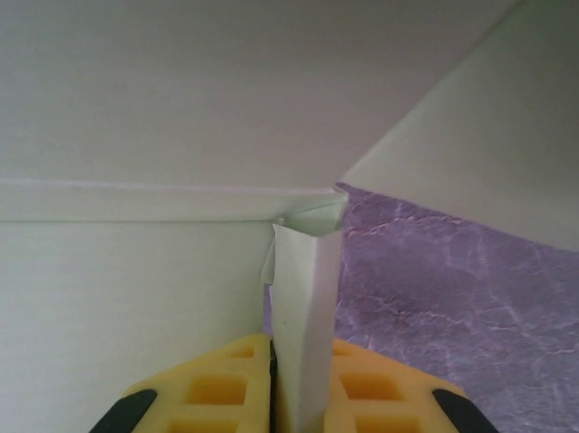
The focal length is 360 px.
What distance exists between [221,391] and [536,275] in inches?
6.51

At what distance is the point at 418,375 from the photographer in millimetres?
68

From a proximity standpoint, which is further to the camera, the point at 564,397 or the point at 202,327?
the point at 564,397

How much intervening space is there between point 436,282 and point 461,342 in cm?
3.0

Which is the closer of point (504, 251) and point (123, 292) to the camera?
point (123, 292)

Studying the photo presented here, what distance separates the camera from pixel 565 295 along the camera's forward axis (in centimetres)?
16.6

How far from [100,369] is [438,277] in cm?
15.2

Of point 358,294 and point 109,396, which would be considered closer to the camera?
point 109,396

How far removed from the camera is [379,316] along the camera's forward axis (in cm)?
18.5

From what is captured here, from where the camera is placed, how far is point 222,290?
0.349 feet

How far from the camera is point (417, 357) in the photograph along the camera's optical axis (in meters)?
0.176

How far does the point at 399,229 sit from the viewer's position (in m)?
0.193

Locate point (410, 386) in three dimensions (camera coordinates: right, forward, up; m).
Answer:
(0.022, 0.064, -0.030)

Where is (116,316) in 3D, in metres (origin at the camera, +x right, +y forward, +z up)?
(-0.048, 0.101, -0.028)

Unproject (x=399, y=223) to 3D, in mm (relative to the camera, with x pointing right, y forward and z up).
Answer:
(59, 194, -4)

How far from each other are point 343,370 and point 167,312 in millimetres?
57

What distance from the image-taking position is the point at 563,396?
0.515 ft

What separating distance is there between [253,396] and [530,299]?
6.37 inches

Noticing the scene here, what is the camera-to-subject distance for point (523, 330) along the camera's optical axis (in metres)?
0.167

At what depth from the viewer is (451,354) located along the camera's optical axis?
172mm

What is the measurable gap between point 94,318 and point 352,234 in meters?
0.135
